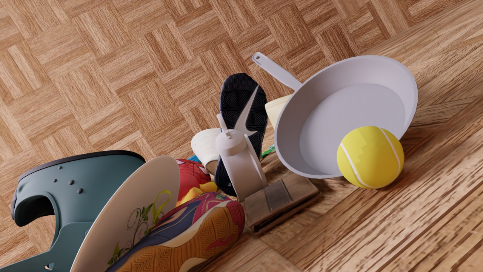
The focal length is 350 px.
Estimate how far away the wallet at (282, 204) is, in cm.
47.4
